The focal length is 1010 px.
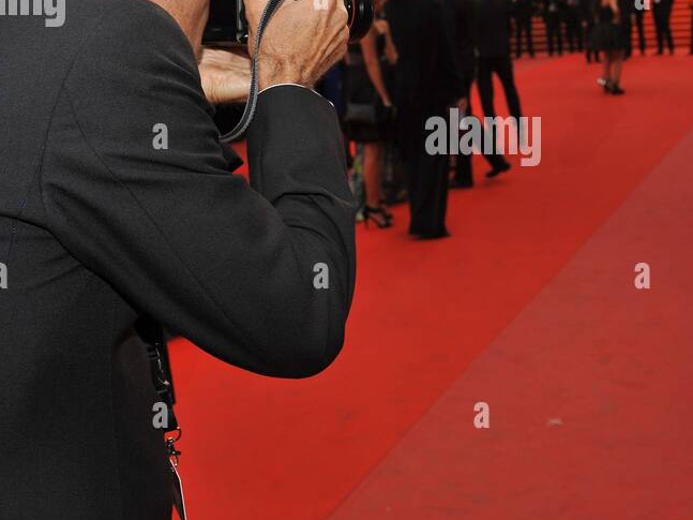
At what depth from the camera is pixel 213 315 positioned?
3.07 feet

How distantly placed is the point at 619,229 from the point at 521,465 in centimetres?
315

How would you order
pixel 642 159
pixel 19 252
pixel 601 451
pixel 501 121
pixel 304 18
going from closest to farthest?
pixel 19 252 → pixel 304 18 → pixel 601 451 → pixel 642 159 → pixel 501 121

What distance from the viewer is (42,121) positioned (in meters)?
0.89

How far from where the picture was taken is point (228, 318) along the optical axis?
934 millimetres

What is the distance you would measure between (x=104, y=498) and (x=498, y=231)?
545cm

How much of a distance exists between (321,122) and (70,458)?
0.40 metres

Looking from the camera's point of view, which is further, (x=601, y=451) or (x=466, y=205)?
(x=466, y=205)

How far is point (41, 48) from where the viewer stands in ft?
2.98

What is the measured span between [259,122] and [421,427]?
2672 mm

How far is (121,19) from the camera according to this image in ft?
3.00

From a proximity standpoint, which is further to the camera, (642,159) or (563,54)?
(563,54)

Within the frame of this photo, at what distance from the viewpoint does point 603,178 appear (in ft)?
24.8

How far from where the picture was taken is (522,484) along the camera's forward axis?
123 inches

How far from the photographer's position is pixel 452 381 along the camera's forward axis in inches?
158

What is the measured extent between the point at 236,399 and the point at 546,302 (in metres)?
1.66

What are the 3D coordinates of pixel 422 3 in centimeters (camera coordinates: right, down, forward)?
(46, -157, 609)

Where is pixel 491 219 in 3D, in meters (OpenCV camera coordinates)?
(0.96, -0.27, 6.65)

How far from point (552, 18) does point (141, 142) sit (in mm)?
17516

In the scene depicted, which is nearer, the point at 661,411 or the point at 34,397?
the point at 34,397

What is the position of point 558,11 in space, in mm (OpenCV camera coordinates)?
(3733, -4393, 17342)

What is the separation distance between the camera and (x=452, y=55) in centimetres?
612

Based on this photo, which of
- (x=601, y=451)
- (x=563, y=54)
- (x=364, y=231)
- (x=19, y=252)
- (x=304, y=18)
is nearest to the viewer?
(x=19, y=252)
